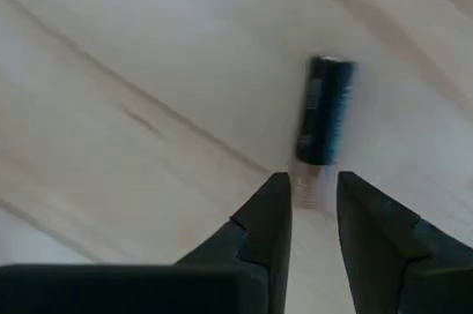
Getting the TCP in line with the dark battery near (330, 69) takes 0.2 in to the right and 1.3 in up.
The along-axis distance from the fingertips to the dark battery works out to 0.6 in.
